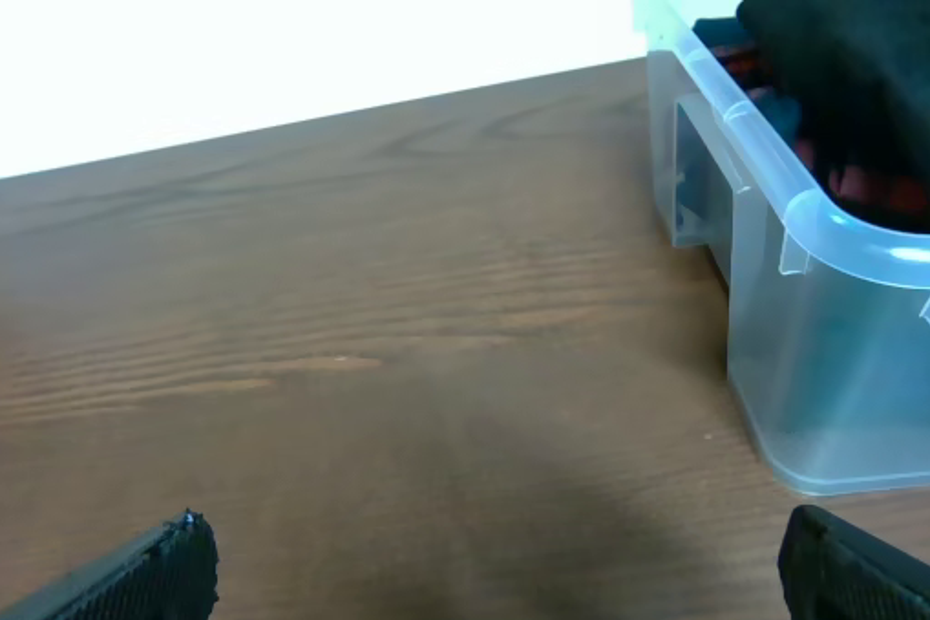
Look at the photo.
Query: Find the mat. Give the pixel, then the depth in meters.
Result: mat not visible
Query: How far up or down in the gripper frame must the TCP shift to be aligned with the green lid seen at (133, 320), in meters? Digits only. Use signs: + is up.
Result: green lid not visible
